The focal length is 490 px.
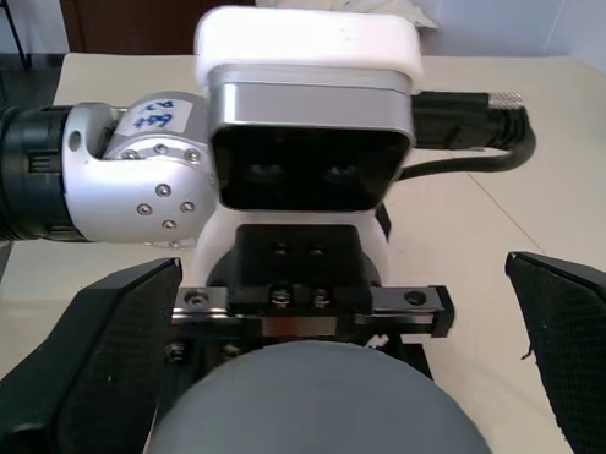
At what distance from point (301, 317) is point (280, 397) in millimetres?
48

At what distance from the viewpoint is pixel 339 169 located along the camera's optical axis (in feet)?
0.338

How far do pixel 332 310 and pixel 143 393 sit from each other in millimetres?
51

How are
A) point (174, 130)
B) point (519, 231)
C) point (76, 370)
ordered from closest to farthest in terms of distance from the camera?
point (76, 370), point (174, 130), point (519, 231)

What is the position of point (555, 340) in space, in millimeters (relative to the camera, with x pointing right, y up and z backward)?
(44, -20, -84)

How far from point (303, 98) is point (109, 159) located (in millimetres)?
112

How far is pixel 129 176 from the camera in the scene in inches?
6.91

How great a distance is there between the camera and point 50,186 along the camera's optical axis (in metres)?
0.178

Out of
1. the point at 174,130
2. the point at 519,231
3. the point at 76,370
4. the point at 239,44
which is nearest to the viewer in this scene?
the point at 76,370

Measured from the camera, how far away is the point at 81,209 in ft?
0.591

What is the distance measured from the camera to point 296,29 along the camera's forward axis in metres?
0.089

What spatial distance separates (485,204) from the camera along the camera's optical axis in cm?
46.0

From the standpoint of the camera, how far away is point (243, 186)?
10.9 centimetres

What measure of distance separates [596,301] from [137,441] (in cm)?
7.5

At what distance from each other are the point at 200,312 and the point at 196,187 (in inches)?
2.81

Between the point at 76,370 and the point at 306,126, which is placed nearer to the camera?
the point at 76,370

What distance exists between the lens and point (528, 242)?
42.1 cm

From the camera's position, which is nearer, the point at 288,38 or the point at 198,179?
the point at 288,38

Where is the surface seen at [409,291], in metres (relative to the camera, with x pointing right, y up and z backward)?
(0.028, -0.017, -0.130)

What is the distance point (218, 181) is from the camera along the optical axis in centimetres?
11.0

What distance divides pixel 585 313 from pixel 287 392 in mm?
49

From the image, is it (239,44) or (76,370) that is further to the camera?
(239,44)

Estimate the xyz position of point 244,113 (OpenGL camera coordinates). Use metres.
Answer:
(-0.011, 0.021, -0.088)
